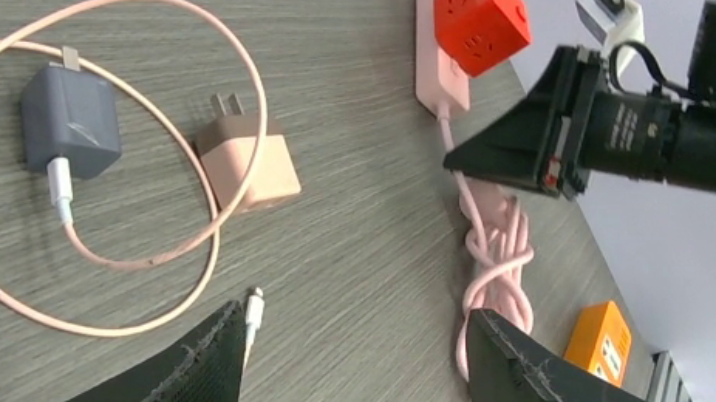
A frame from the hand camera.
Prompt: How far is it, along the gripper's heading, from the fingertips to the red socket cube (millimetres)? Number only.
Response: 376

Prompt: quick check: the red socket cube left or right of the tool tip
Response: right

